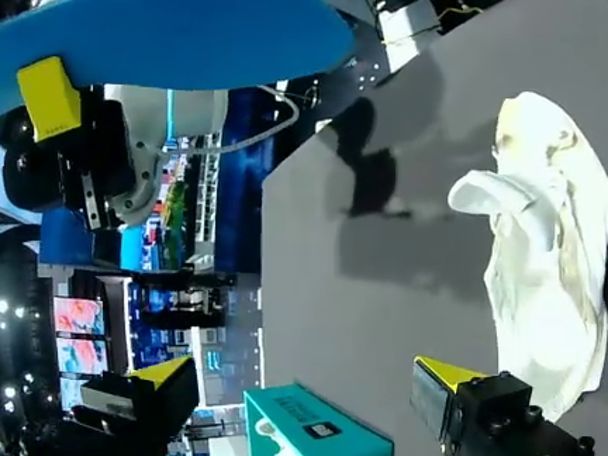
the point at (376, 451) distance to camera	0.349 m.
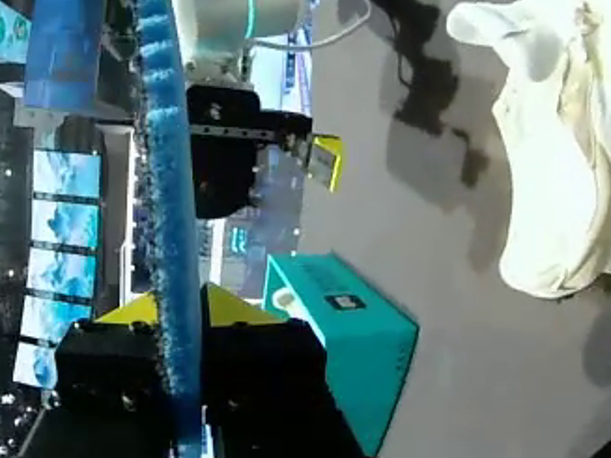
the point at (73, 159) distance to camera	5.262 m.
